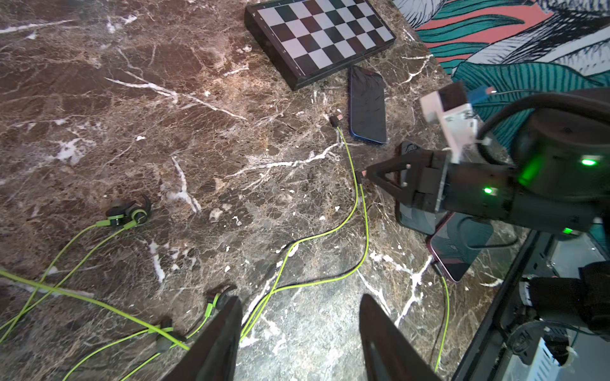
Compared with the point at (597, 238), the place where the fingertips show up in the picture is lower.
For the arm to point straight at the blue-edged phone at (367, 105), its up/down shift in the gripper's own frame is 3 centimetres up.
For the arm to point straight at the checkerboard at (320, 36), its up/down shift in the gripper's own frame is 14 centimetres up.
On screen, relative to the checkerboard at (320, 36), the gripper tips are lower.
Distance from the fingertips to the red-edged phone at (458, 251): 36 centimetres.
